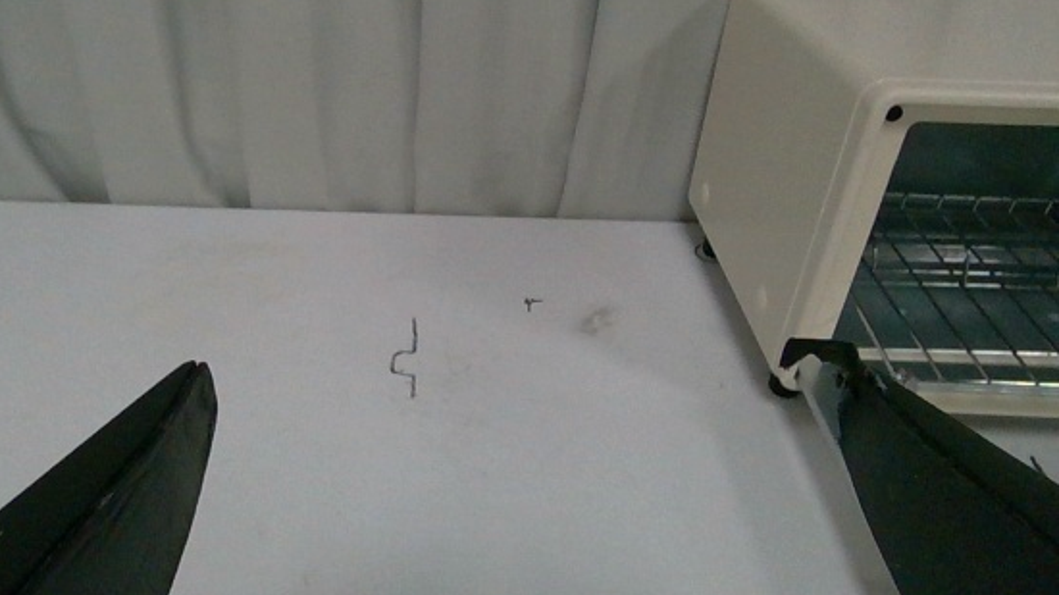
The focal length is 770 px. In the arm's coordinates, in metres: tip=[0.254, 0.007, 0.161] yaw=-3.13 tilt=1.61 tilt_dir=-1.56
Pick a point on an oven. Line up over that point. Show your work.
Oven: pixel (828, 176)
Where the gripper would land: below the image
Error right in the image ≈ 0.184 m
Error up in the image ≈ 0.255 m
Image right, in the arm's axes = (cos(yaw), sin(yaw)) = (cos(-3.13), sin(-3.13)) = (-1.000, -0.012)
Image up, in the arm's axes = (-sin(yaw), cos(yaw)) = (0.012, -1.000)
Move = error right * image right + error up * image up = 0.184 * (-1.000, -0.012) + 0.255 * (0.012, -1.000) = (-0.181, -0.257) m
New position = tip + move = (0.254, 0.007) + (-0.181, -0.257) = (0.073, -0.250) m
Distance to move = sqrt((-0.181)^2 + (-0.257)^2) = 0.314 m
Lined up to begin with (within 0.02 m)? 0.314 >= 0.02, so no
